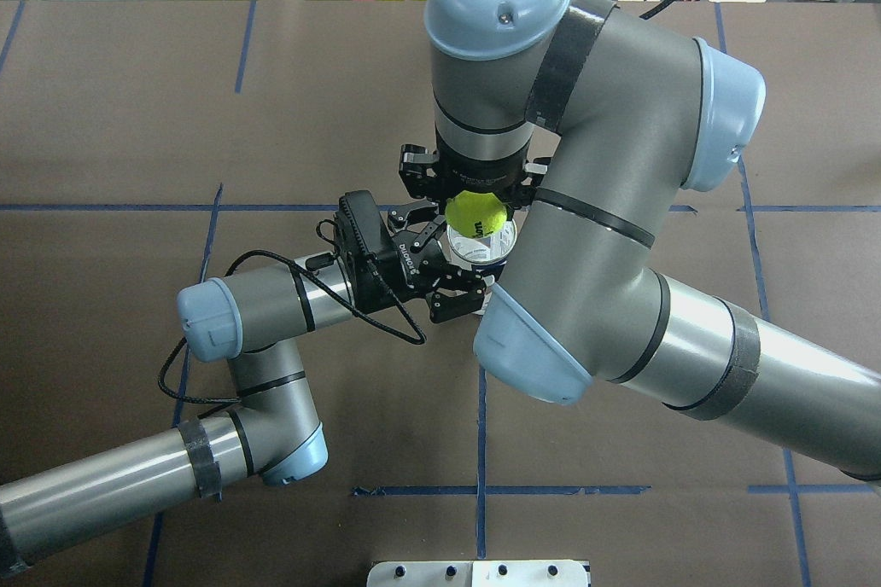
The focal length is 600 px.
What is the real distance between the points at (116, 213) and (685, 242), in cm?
84.9
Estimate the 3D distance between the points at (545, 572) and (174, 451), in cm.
43.2
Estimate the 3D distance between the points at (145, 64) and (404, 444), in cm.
76.1
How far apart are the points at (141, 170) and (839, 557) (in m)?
1.110
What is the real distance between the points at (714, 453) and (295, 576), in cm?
54.3
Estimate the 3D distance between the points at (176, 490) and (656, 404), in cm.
56.9
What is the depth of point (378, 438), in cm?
77.8
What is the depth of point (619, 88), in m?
0.318
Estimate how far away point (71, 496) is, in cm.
53.4
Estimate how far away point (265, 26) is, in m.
1.012
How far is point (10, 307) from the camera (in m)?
0.832
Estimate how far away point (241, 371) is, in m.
0.643
